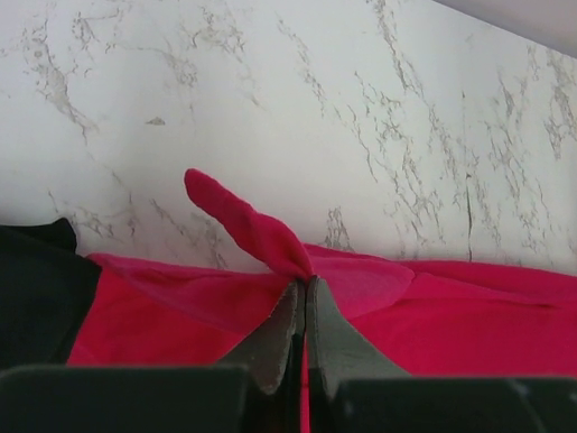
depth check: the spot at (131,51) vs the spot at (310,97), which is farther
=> spot at (310,97)
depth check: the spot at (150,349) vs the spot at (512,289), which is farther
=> spot at (512,289)
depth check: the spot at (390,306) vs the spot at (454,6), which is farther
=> spot at (454,6)
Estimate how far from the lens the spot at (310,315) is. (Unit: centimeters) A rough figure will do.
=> 11
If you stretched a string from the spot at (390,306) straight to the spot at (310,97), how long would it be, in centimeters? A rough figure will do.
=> 18
